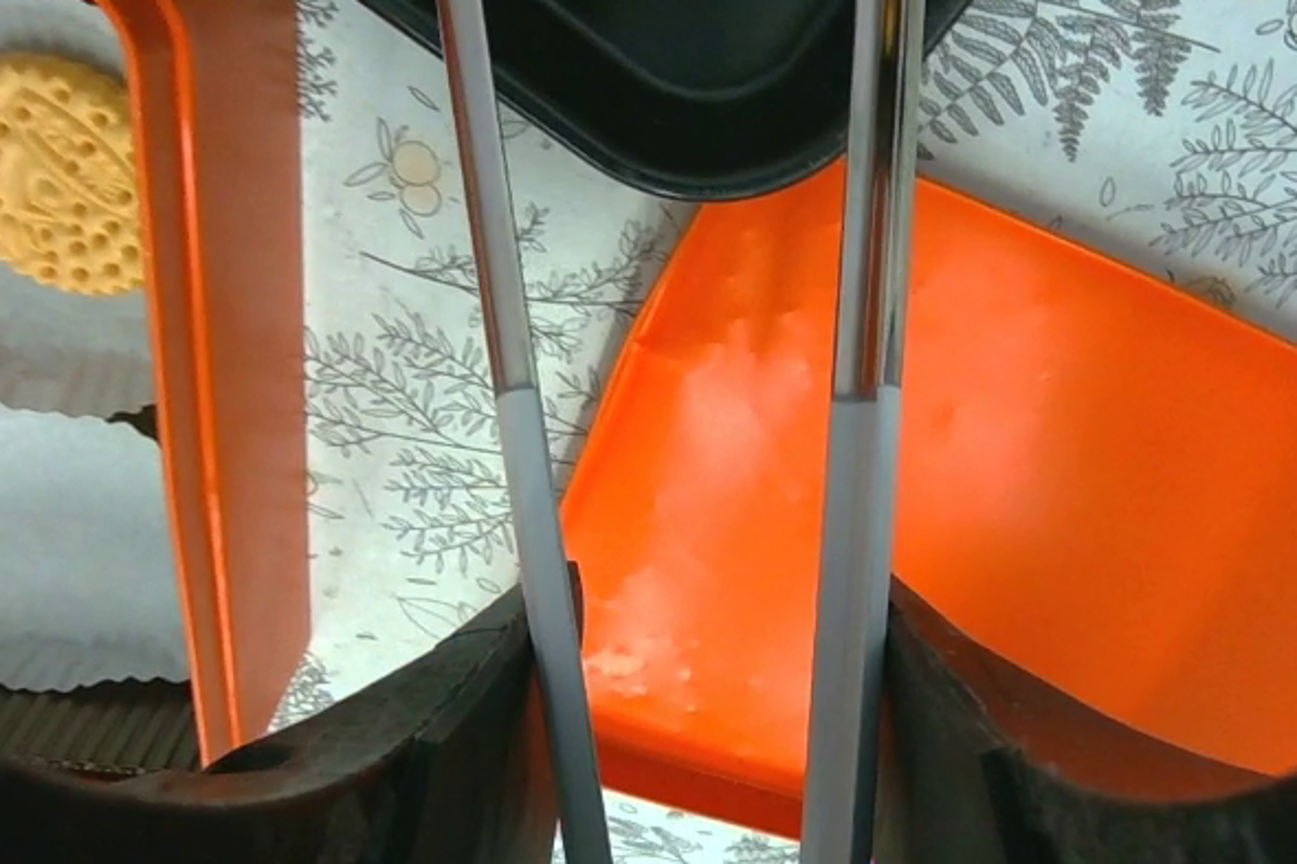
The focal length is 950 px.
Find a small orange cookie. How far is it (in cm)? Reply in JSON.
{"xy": [31, 119], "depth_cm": 18.2}
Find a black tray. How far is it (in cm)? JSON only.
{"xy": [664, 23], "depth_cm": 19.0}
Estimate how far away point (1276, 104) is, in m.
0.203
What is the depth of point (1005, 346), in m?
0.231
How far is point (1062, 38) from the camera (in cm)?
19.5
